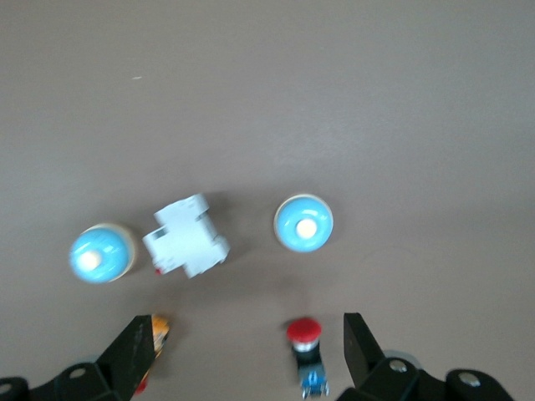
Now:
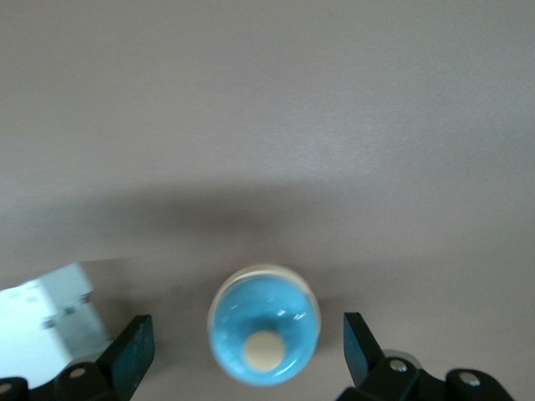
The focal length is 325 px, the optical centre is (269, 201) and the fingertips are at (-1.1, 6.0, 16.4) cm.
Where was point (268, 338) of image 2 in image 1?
[308, 221]
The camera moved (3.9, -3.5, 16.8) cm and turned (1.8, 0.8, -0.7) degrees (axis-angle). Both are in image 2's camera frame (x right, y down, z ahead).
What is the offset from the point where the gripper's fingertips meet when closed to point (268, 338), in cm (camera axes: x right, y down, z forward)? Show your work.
In image 1: (308, 221)
Lens distortion: small
Without the rotation = (308, 221) rotated by (-1.8, -0.8, 0.7) degrees = (303, 232)
Shift in y = 232 - 338 = -106 px
Pixels from centre = 232 - 201 = 31 px
Depth = (focal length · move down - pixels from centre · move ahead) / shift = (325 · (-3.5) - 31 · 16.8) / (-106) = (-1137.5 - 520.8) / (-106) = -1658.3 / (-106) = 15.6 cm
Right of the camera = (x - centre x) · depth / focal length = (268 - 269) · 15.6 / 325 = 0.0 cm
Down from the camera = (y - centre y) · depth / focal length = (338 - 201) · 15.6 / 325 = 6.6 cm
Offset = (right, down, depth) - fingertips = (0.0, 6.6, 15.6) - (-1.1, 6.0, 16.4) = (1.1, 0.6, -0.8) cm
Between the fingers? yes
